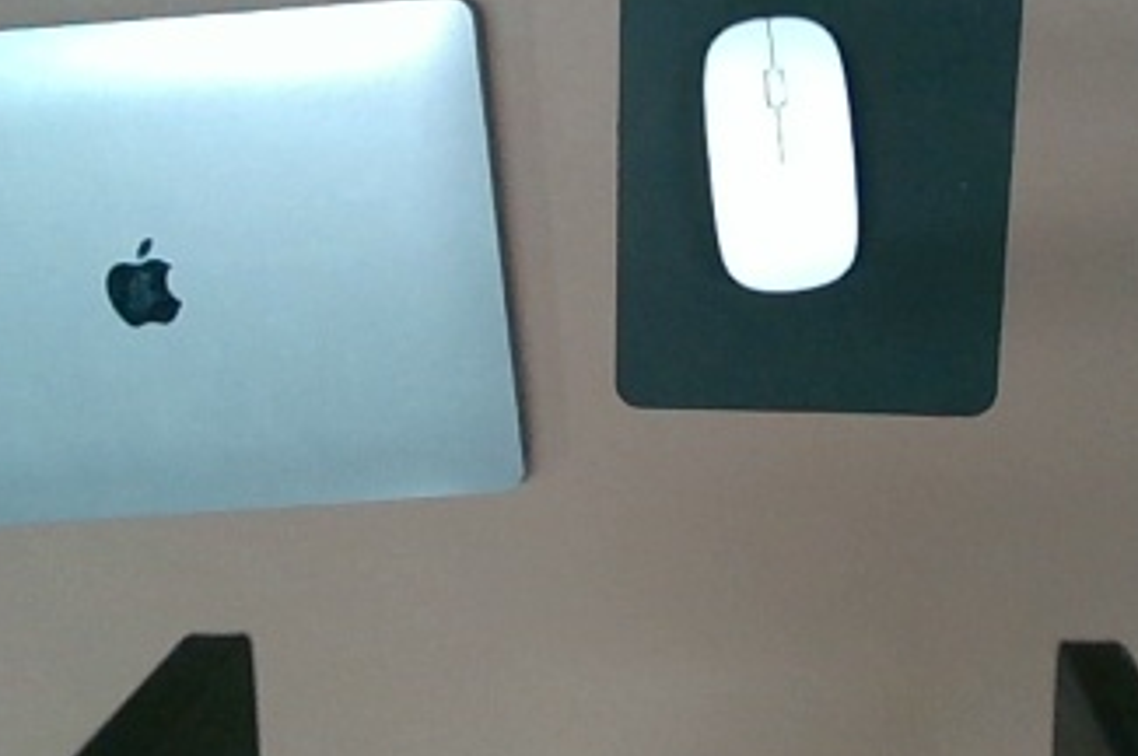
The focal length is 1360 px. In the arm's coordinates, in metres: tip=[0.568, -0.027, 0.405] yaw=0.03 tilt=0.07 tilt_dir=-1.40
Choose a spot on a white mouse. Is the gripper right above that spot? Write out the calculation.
White mouse: pixel (782, 152)
Where the gripper would land: (705, 189)
Gap right in the picture ≈ 0.032 m
Gap up in the picture ≈ 0.018 m
Picture right, in the arm's axes = (cos(yaw), sin(yaw)) = (cos(0.03), sin(0.03)) = (1.000, 0.030)
Picture up, in the arm's axes = (-sin(yaw), cos(yaw)) = (-0.030, 1.000)
Move = gap right × picture right + gap up × picture up = 0.032 × (1.000, 0.030) + 0.018 × (-0.030, 1.000) = (0.031, 0.019) m
New position = tip + move = (0.568, -0.027) + (0.031, 0.019) = (0.599, -0.008) m
Distance to move = √(0.031² + 0.019²) = 0.036 m
Lined up (within 0.02 m)? 0.036 ≥ 0.02, so no
